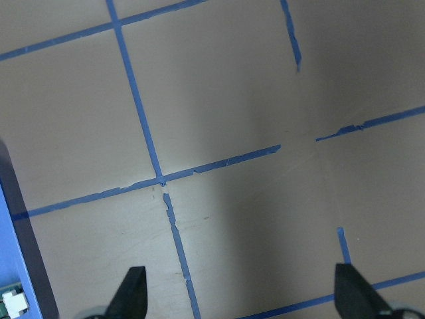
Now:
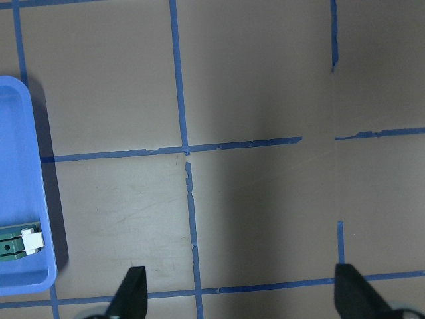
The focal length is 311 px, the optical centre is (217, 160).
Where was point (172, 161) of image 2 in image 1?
[149, 194]
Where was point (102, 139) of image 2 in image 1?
[73, 184]
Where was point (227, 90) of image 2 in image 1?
[192, 110]
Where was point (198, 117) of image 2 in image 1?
[167, 144]
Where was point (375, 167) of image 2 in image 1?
[366, 163]
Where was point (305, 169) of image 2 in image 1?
[290, 178]
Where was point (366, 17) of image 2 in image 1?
[322, 9]
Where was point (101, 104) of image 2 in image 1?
[66, 148]
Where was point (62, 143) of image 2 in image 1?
[33, 197]
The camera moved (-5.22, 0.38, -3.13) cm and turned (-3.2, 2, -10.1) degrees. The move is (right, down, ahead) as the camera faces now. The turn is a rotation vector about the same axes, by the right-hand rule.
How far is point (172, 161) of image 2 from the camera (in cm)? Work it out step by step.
In image 1: (149, 194)
Lens distortion: small
With the camera's turn undone = (149, 194) rotated by (3.2, -2, 10.1) degrees = (134, 163)
Disparity in x = 134 - 172 = -38 px
Pixels from centre = 134 - 217 = -83 px
Depth = (focal length × move right - pixels from centre × move ahead) / disparity = (311 × (-5.22) - (-83) × (-3.13)) / (-38) = (-1623.42 - 259.79) / (-38) = -1883.21 / (-38) = 49.6 cm
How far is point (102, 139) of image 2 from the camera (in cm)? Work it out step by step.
In image 1: (73, 184)
Lens distortion: small
With the camera's turn undone = (73, 184) rotated by (3.2, -2, 10.1) degrees = (59, 140)
Disparity in x = 59 - 102 = -43 px
Pixels from centre = 59 - 217 = -158 px
Depth = (focal length × move right - pixels from centre × move ahead) / disparity = (311 × (-5.22) - (-158) × (-3.13)) / (-43) = (-1623.42 - 494.54) / (-43) = -2117.96 / (-43) = 49.3 cm
